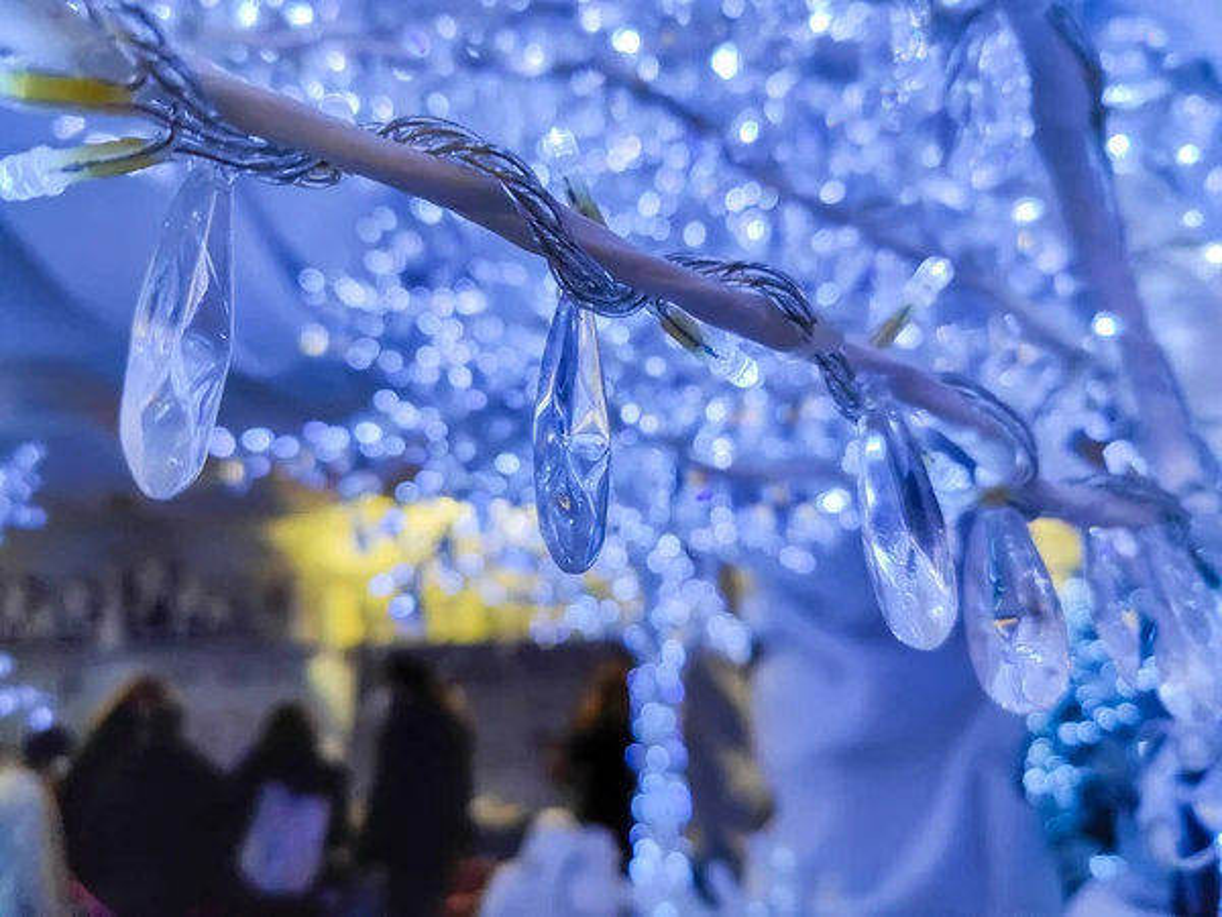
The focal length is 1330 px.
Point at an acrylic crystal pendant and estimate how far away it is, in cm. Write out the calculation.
Location: (182, 339)
Opposite edges: (157, 498), (206, 164)
Span in pixels = √((206 - 157)² + (498 - 164)²) = 338 px
Real span ≈ 5.3 cm
Distance from the camera = focal length · real span / span in pixels = 1330 · 5.3 / 338 = 20.9 cm
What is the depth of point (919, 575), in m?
0.261
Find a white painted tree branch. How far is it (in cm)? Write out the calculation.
Location: (624, 263)
Opposite edges: (200, 76), (1153, 516)
Span in pixels = √((1153 - 200)² + (516 - 76)²) = 1050 px
Real span ≈ 16.2 cm
Distance from the camera = focal length · real span / span in pixels = 1330 · 16.2 / 1050 = 20.5 cm
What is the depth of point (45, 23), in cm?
17.1
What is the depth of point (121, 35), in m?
0.175
